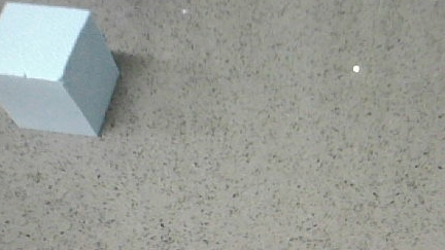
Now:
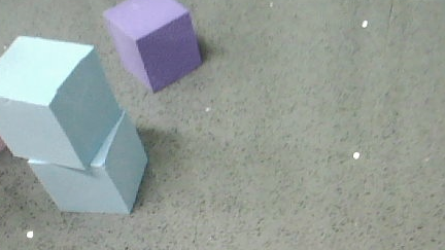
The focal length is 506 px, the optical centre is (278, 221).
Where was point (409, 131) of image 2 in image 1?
[416, 40]
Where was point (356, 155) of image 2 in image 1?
[356, 69]
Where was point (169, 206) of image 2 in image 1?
[144, 127]
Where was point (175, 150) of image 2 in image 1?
[148, 61]
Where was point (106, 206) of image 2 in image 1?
[73, 127]
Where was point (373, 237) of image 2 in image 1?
[374, 163]
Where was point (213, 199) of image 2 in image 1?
[195, 119]
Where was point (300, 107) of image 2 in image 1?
[292, 10]
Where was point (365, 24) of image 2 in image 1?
out of view
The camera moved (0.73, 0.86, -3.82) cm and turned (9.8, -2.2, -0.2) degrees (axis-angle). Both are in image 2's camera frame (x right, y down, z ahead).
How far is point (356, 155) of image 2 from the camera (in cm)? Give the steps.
Same point in image 1: (356, 69)
Lens distortion: small
With the camera's turn undone = (356, 69) rotated by (-9.8, 2.2, 0.2) degrees = (373, 159)
Shift in x = 373 - 356 = 17 px
Pixels from centre = 373 - 278 = 95 px
Depth = (focal length * move right - pixels from centre * move ahead) / shift = (506 * 0.73 - 95 * (-3.82)) / 17 = (369.38 - (-362.9)) / 17 = 732.28 / 17 = 43.1 cm
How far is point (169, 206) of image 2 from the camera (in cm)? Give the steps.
Same point in image 1: (144, 127)
Lens distortion: small
With the camera's turn undone = (144, 127) rotated by (-9.8, 2.2, 0.2) degrees = (167, 215)
Shift in y = 215 - 206 = 9 px, too small to triangulate
Estimated depth ~ 41.9 cm
